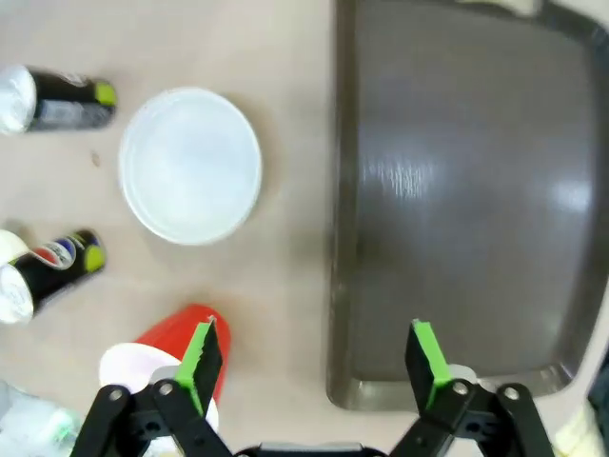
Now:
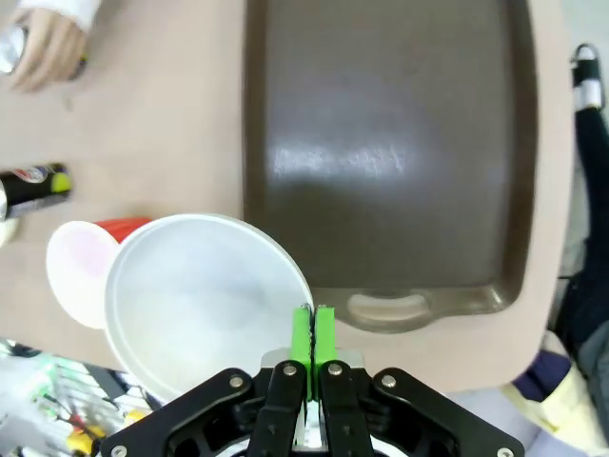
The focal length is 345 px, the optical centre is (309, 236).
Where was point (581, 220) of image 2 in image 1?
hidden
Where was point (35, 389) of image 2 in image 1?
[56, 430]
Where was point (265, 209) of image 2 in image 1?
[347, 305]
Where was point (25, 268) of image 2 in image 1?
[49, 333]
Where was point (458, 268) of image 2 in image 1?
[527, 352]
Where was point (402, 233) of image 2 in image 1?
[484, 325]
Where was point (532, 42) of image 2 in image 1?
out of view
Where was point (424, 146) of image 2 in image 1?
[517, 239]
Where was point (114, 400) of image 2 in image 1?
hidden
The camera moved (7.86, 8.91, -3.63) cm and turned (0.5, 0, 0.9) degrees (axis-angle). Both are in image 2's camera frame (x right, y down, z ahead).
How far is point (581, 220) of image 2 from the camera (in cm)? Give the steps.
Match in image 1: hidden, so can't triangulate
Depth by eye ≈ 113.5 cm
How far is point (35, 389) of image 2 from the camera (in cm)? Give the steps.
Match in image 1: (56, 430)
Lens distortion: too large to triangulate
Depth by eye ≈ 55.2 cm
